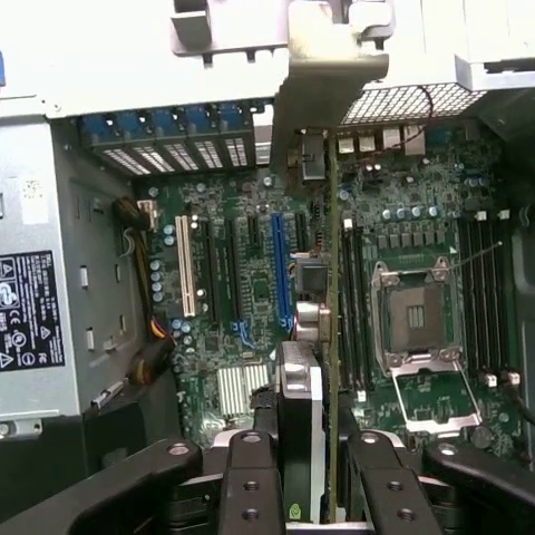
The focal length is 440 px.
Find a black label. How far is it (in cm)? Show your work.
Position in the image: (16, 312)
Opposite edges: (6, 255), (20, 369)
Size in pixels = √((20 - 6)² + (369 - 255)²) = 115 px
Real size ≈ 6.3 cm
Depth = focal length · real size / size in pixels = 440 · 6.3 / 115 = 24.1 cm
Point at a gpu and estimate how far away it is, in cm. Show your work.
Position in the image: (300, 402)
Opposite edges: (278, 432), (322, 430)
Size in pixels = √((322 - 278)² + (432 - 430)²) = 44 px
Real size ≈ 1.2 cm
Depth = focal length · real size / size in pixels = 440 · 1.2 / 44 = 12.0 cm
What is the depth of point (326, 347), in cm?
13.6
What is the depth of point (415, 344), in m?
0.389
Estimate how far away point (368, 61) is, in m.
0.095
